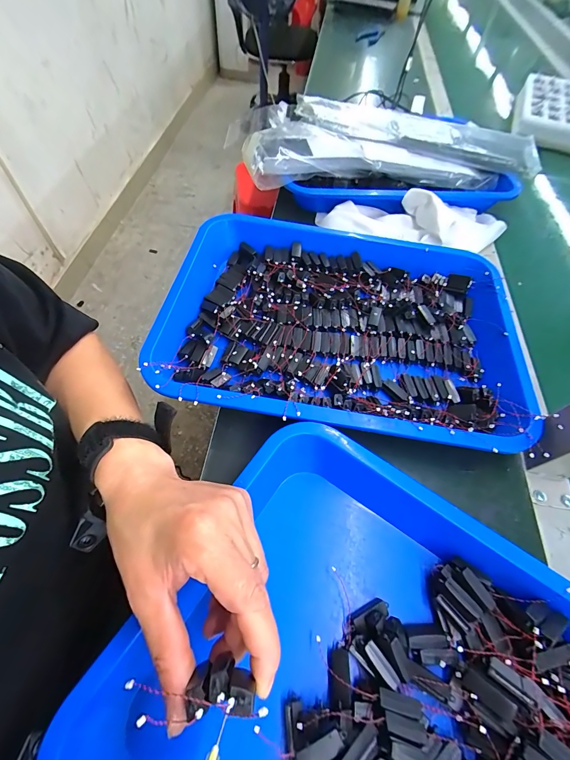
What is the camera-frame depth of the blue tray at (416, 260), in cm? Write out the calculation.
Edge pixels: (141, 348), (542, 416)
Physical size across the line of sight ≈ 44.5 cm
Size in the image = √((542 - 141)² + (416 - 348)²) = 407 px
Focal length ≈ 330 px
Distance = focal length × physical size / size in the image = 330 × 44.5 / 407 = 36.1 cm
